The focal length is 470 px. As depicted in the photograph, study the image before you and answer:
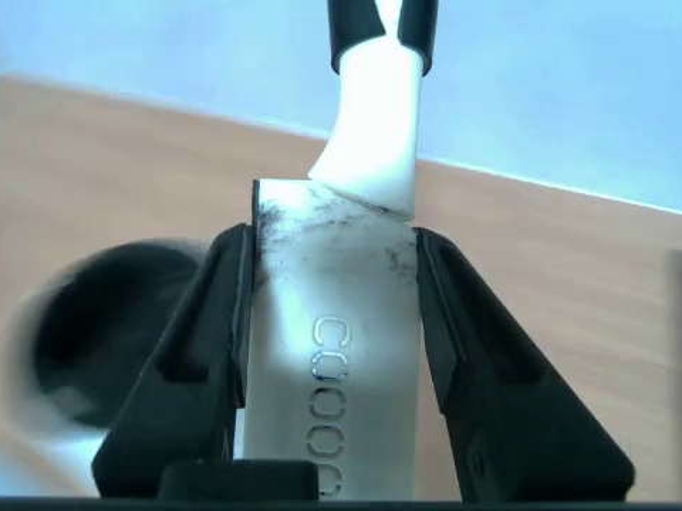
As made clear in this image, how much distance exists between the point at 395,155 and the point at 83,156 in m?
0.842

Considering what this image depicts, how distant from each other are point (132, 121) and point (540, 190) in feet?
2.443

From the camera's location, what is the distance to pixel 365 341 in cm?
12.7

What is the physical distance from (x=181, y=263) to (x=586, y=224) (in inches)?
21.61

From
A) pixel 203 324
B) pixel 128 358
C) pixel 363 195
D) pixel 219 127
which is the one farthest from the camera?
pixel 219 127

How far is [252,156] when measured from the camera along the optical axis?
30.86 inches

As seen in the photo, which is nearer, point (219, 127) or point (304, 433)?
point (304, 433)

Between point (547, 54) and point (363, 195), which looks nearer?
point (363, 195)

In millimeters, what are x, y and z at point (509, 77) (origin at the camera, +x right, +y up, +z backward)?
(213, 228, -602)

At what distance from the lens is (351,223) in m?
0.133

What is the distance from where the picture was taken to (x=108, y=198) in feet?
2.349

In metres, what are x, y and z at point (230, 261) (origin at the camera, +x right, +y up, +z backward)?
(-0.028, -0.002, -0.116)

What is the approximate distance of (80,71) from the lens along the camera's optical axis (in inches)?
36.53

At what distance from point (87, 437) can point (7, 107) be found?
99.1cm

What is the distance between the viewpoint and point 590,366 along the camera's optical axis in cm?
51.4

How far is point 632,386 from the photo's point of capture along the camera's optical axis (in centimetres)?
49.8

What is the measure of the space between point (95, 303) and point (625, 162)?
2.105 ft

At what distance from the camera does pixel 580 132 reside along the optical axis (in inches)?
24.22

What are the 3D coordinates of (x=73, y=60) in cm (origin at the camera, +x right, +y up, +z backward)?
(-56.4, 41.3, -91.2)

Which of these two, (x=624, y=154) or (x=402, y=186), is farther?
(x=624, y=154)

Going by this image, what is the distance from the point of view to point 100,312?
1.012 ft

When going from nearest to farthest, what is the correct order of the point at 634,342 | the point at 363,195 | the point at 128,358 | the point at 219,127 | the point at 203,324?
the point at 203,324, the point at 363,195, the point at 128,358, the point at 634,342, the point at 219,127

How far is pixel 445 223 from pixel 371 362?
0.553m
